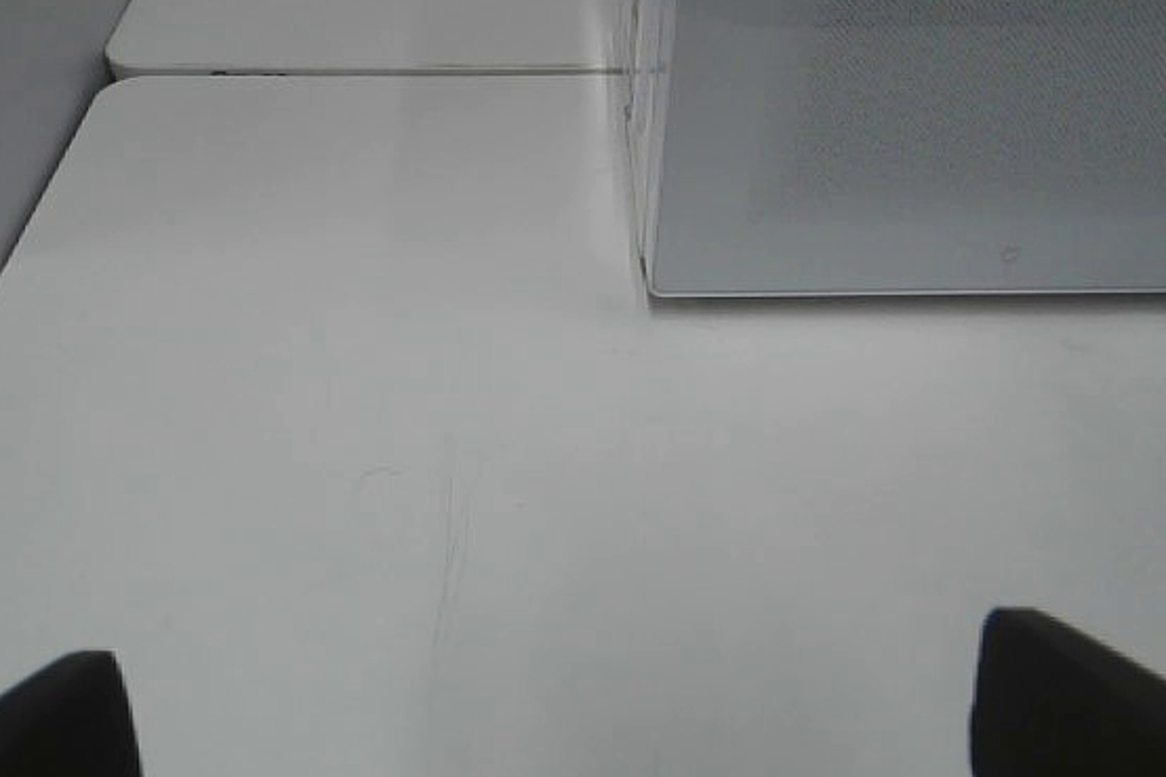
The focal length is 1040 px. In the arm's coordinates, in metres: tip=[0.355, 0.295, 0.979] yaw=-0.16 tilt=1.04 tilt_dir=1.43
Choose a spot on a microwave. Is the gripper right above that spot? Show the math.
Microwave: at (836, 142)
Going straight down, the gripper lands: below the picture
Gap right in the picture ≈ 0.123 m
Gap up in the picture ≈ 0.344 m
Picture right, in the arm's axes = (cos(yaw), sin(yaw)) = (cos(-0.16), sin(-0.16)) = (0.987, -0.159)
Picture up, in the arm's axes = (-sin(yaw), cos(yaw)) = (0.159, 0.987)
Move = gap right × picture right + gap up × picture up = 0.123 × (0.987, -0.159) + 0.344 × (0.159, 0.987) = (0.176, 0.320) m
Target = tip + move = (0.355, 0.295) + (0.176, 0.320) = (0.531, 0.615) m
Distance to move = √(0.176² + 0.320²) = 0.365 m
Lined up (within 0.02 m)? 0.365 ≥ 0.02, so no
